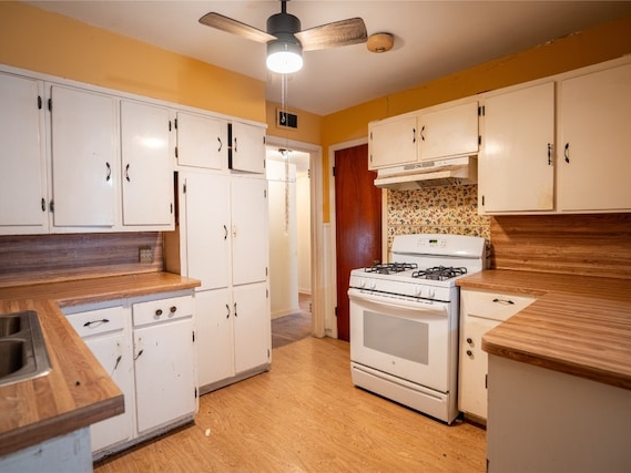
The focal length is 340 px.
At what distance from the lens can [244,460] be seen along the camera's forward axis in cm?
193

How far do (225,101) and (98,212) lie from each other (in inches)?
50.4

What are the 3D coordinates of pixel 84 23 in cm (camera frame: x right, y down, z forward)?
(-142, -131, 216)

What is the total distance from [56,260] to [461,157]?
280 centimetres

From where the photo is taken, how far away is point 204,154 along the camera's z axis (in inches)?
102

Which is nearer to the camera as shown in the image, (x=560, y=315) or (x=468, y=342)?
(x=560, y=315)

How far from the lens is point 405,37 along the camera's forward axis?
2.30 metres

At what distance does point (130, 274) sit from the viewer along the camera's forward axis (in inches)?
98.3

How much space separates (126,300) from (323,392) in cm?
158

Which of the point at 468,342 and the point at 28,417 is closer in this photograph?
the point at 28,417

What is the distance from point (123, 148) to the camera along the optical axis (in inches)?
88.9

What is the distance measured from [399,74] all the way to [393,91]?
13.6 inches

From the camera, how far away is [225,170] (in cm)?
271

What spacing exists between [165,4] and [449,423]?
10.0 feet

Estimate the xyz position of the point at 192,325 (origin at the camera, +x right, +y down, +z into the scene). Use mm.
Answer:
(-800, 578, 2267)

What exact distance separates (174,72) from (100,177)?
3.12 feet

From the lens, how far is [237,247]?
277 centimetres

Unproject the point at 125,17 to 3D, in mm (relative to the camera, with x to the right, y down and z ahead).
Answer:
(-1138, -1321, 2101)

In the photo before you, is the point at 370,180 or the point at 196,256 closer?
the point at 196,256

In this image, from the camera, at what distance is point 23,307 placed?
1580 mm

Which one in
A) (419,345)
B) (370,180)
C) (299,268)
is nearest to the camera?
(419,345)

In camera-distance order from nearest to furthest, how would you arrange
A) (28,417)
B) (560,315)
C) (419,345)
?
1. (28,417)
2. (560,315)
3. (419,345)

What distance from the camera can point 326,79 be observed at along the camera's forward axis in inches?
116
